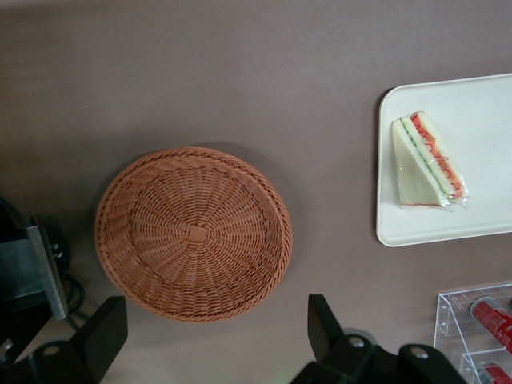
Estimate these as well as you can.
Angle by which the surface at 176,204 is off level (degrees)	5°
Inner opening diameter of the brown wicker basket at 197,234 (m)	0.272 m
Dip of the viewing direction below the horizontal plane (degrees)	70°
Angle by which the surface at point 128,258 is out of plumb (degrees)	33°
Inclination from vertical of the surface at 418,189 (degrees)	8°
